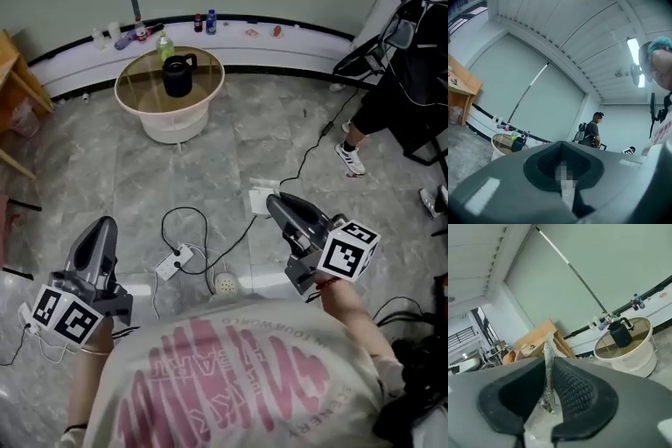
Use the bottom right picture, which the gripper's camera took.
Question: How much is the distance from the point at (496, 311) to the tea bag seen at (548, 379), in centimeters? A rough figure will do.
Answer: 373

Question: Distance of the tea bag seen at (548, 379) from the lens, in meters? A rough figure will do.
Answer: 0.12

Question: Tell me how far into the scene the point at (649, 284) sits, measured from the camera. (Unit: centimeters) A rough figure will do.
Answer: 109

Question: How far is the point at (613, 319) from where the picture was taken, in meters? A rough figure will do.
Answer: 1.07

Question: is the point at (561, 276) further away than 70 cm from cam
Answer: yes

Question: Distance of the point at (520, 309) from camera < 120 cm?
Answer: no

